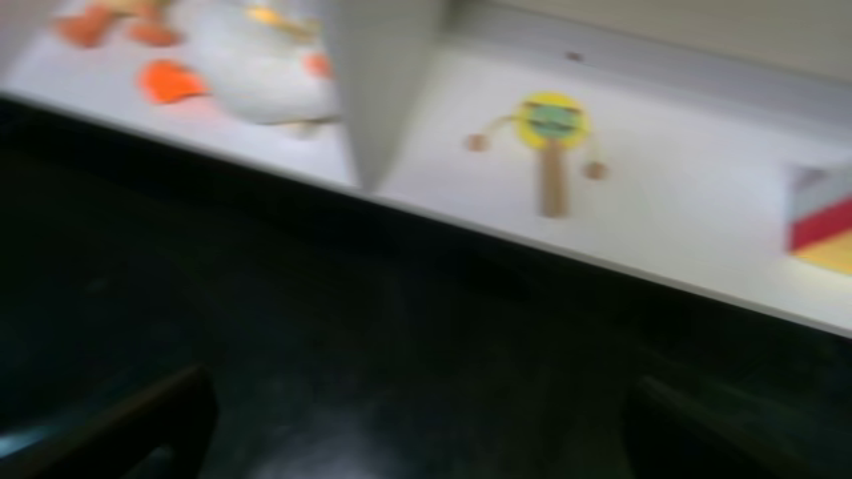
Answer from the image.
Align with the rattle drum at 551,133: left or right?
right
How far ahead of the fingertips is the rattle drum at 551,133, measured along the gripper's pointing direction in meters? Number only.
0.239
how much distance between gripper fingers and the cube at 819,228
(in meters) Number only.
0.305
